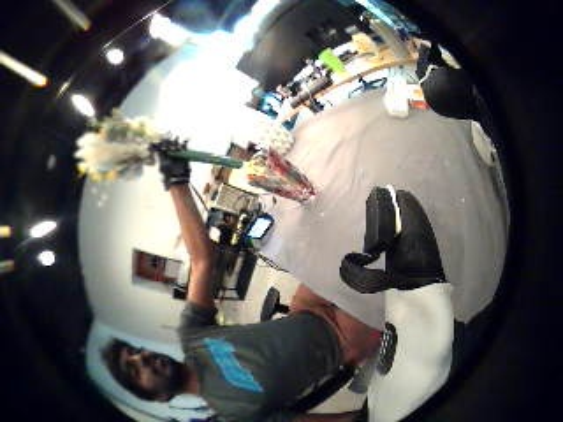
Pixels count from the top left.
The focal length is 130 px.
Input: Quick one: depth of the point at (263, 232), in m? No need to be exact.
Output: 0.73 m
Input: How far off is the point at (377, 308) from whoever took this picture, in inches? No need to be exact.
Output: 9 in
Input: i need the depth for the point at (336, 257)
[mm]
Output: 348 mm
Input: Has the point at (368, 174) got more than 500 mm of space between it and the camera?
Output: No
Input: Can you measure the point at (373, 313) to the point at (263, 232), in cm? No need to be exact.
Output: 60 cm
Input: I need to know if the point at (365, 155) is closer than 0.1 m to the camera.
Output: No
